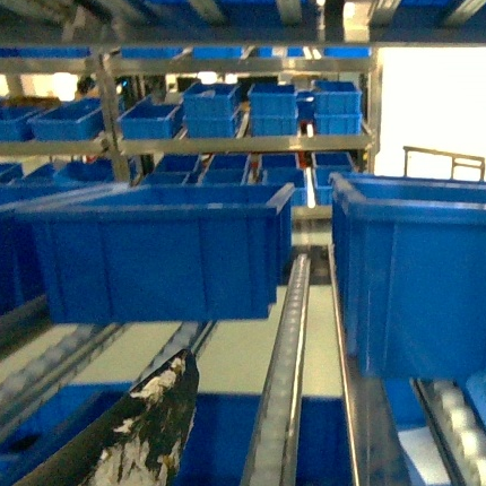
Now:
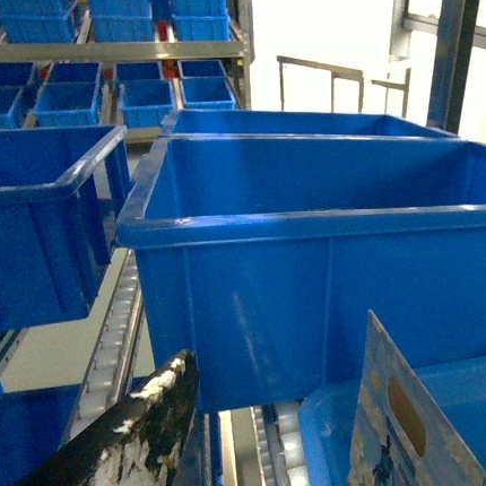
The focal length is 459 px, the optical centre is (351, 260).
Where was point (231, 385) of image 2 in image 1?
[411, 354]
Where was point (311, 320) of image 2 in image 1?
[485, 301]
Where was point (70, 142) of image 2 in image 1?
[250, 195]
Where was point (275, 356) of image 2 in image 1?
[450, 332]
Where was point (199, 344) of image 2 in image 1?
[393, 309]
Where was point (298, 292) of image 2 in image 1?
[478, 273]
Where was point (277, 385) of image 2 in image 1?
[448, 362]
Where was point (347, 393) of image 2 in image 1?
out of view
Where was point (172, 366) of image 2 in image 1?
on the gripper
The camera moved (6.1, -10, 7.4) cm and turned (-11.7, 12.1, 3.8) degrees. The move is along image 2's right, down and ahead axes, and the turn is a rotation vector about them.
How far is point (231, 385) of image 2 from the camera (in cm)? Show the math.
Same point in image 1: (411, 354)
Lens distortion: small
Corrected for the turn = (411, 354) rotated by (11.7, -12.1, -3.8) degrees = (316, 258)
Disparity in y = 258 - 385 = -127 px
Pixels from centre = 258 - 260 = -2 px
Depth = (focal length * move down - pixels from centre * move ahead) / disparity = (459 * (-10) - (-2) * 7.4) / (-127) = (-4590 - (-14.8)) / (-127) = -4575.2 / (-127) = 36.0 cm
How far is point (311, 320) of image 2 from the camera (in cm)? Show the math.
Same point in image 1: (485, 301)
Lens distortion: small
Corrected for the turn = (485, 301) rotated by (11.7, -12.1, -3.8) degrees = (384, 201)
Disparity in y = 201 - 320 = -119 px
Pixels from centre = 201 - 260 = -59 px
Depth = (focal length * move down - pixels from centre * move ahead) / disparity = (459 * (-10) - (-59) * 7.4) / (-119) = (-4590 - (-436.6)) / (-119) = -4153.4 / (-119) = 34.9 cm
